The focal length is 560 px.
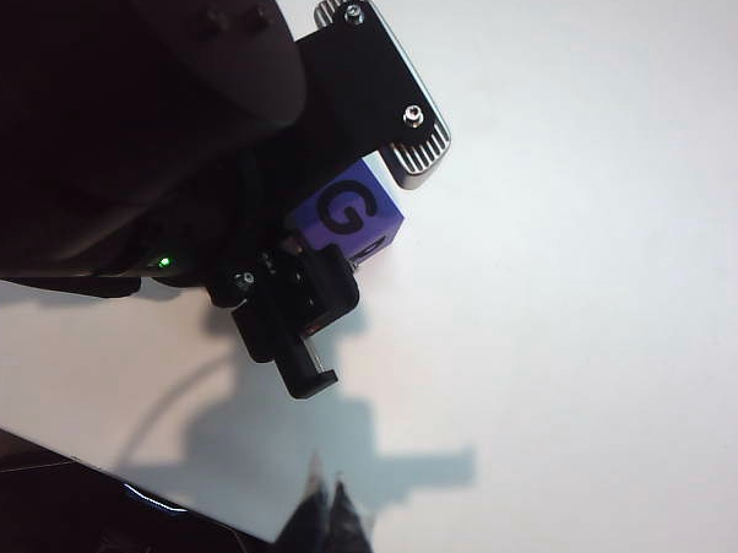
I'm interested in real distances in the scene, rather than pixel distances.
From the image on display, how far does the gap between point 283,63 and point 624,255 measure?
30.3cm

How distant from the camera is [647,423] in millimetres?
343

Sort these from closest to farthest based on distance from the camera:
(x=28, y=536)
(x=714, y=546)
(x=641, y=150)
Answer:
1. (x=714, y=546)
2. (x=641, y=150)
3. (x=28, y=536)

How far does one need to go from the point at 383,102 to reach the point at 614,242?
0.792 feet

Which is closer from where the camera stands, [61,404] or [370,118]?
[370,118]

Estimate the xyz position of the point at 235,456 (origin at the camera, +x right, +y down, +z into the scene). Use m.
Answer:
(-0.074, 0.100, 0.311)

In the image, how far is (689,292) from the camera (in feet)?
1.193

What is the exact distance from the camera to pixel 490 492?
323mm

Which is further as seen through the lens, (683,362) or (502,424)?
(683,362)

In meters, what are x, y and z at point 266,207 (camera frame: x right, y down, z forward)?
(-0.037, -0.025, 0.200)

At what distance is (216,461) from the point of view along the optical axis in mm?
310

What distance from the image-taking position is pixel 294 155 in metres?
0.191

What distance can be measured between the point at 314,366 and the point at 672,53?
36.1cm

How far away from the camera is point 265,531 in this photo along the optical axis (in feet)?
1.002

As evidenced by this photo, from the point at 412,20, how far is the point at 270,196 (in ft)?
0.790

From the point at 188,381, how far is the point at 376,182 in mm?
154

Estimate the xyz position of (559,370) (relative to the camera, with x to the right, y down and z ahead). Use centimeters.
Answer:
(11.8, 5.8, 34.3)

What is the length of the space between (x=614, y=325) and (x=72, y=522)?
85.7cm

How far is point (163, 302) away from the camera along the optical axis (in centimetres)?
32.3

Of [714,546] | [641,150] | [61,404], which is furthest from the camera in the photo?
[641,150]

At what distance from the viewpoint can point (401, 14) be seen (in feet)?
1.245

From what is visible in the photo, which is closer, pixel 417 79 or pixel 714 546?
pixel 417 79

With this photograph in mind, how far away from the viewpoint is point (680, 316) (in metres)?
0.359
